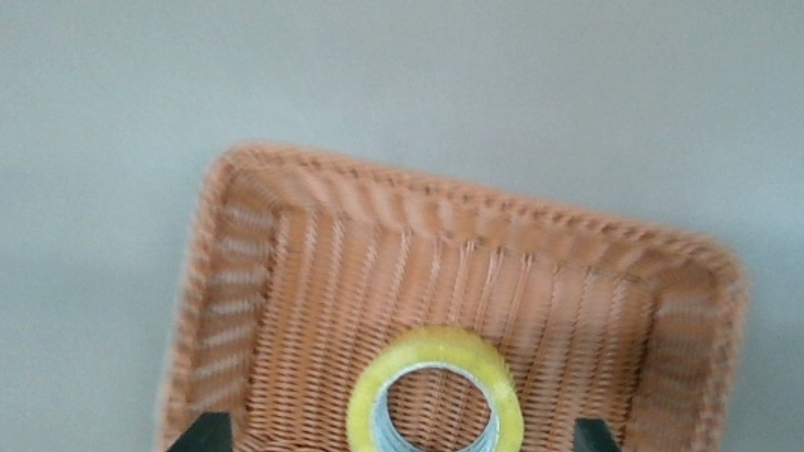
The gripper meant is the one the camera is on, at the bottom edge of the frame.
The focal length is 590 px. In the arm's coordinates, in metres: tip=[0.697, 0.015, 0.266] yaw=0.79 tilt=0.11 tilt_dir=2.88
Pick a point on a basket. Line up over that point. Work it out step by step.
Basket: at (465, 204)
Spot straight below the gripper: (448, 318)
Error right in the image ≈ 0.015 m
Error up in the image ≈ 0.080 m
Image right, in the arm's axes = (cos(yaw), sin(yaw)) = (cos(0.79), sin(0.79)) = (0.704, 0.710)
Image up, in the arm's axes = (-sin(yaw), cos(yaw)) = (-0.710, 0.704)
Move = error right × image right + error up × image up = 0.015 × (0.704, 0.710) + 0.080 × (-0.710, 0.704) = (-0.046, 0.067) m
New position = tip + move = (0.697, 0.015) + (-0.046, 0.067) = (0.651, 0.082) m
Distance to move = √((-0.046)² + 0.067²) = 0.081 m
Lined up before moving (within 0.02 m)? 0.081 ≥ 0.02, so no
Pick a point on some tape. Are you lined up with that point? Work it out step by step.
Tape: at (438, 419)
Spot straight below the gripper: (448, 318)
Error right in the image ≈ -0.010 m
Error up in the image ≈ -0.074 m
Image right, in the arm's axes = (cos(yaw), sin(yaw)) = (cos(0.79), sin(0.79)) = (0.704, 0.710)
Image up, in the arm's axes = (-sin(yaw), cos(yaw)) = (-0.710, 0.704)
Move = error right × image right + error up × image up = -0.010 × (0.704, 0.710) + (-0.074) × (-0.710, 0.704) = (0.045, -0.059) m
New position = tip + move = (0.697, 0.015) + (0.045, -0.059) = (0.742, -0.044) m
Distance to move = √(0.045² + (-0.059)²) = 0.074 m
Lined up (within 0.02 m)? 0.074 ≥ 0.02, so no
